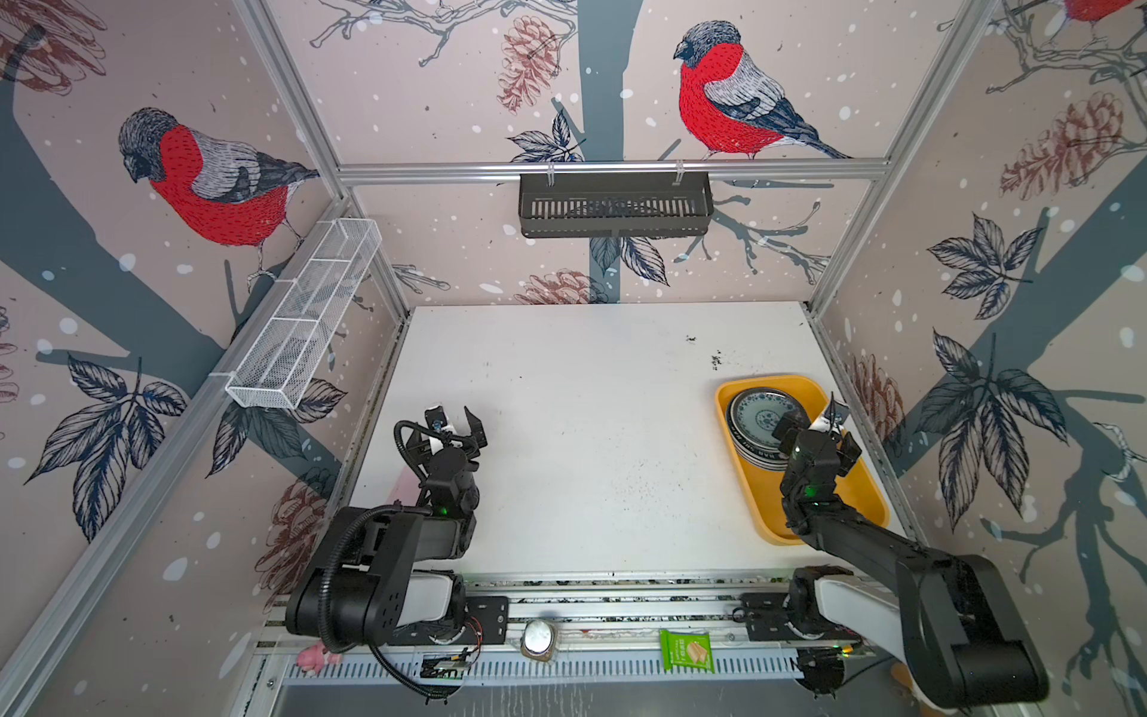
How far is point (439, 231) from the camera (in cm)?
108.2
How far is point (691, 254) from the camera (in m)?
1.148
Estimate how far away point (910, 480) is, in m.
0.913
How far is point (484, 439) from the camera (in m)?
0.837
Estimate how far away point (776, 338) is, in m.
1.160
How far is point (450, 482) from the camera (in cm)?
65.5
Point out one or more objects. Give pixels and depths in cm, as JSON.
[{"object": "black hanging wire basket", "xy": [552, 205], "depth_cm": 95.5}]
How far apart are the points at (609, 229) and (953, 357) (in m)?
0.681
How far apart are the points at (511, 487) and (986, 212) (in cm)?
98.9
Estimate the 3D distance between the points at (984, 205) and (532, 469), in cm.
93.7
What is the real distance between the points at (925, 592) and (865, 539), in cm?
11.7
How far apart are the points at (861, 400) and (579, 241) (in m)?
0.807
